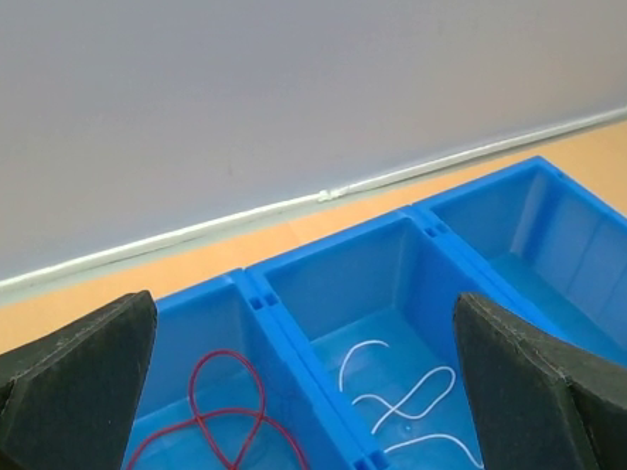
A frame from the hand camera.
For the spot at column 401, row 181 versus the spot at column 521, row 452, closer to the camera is the spot at column 521, row 452.
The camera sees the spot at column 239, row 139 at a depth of 564 mm.
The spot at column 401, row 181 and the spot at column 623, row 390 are 613 mm apart.
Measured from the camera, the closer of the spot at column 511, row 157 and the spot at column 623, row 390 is the spot at column 623, row 390.
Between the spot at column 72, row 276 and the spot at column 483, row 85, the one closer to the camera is the spot at column 72, row 276.
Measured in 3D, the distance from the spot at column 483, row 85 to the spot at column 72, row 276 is 508 mm.
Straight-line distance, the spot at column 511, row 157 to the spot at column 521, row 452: 660 mm.
